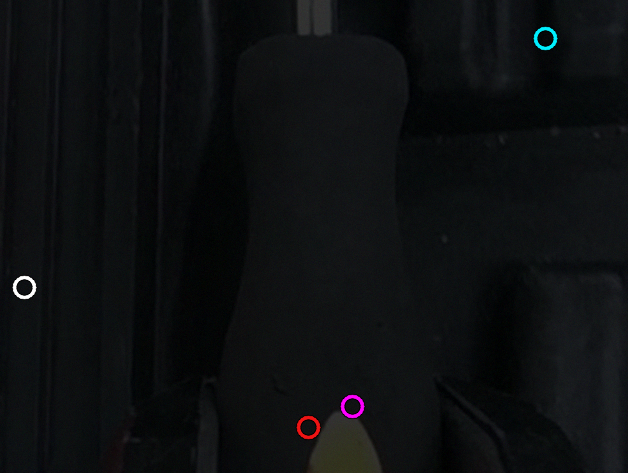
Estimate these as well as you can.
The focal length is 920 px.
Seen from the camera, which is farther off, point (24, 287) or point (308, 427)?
Point (24, 287)

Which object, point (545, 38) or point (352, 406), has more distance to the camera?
Point (545, 38)

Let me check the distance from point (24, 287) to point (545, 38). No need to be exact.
6 centimetres

